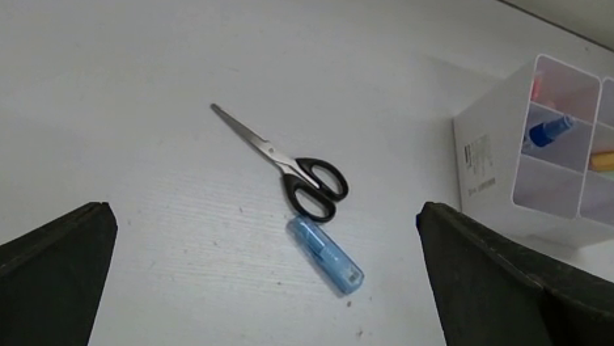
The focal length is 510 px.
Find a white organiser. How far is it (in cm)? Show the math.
Position in the image: (542, 194)
Opposite edges: (533, 235), (567, 64)
Size in the image = sqrt((567 - 533)^2 + (235 - 64)^2) = 174 px
Real size ≈ 18.7 cm
Distance = focal length * real size / size in the image = 510 * 18.7 / 174 = 54.8 cm
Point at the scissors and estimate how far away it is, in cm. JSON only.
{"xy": [301, 178], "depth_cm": 49.2}
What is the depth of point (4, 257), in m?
0.100
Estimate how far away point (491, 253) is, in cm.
10.1
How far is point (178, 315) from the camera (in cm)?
40.0
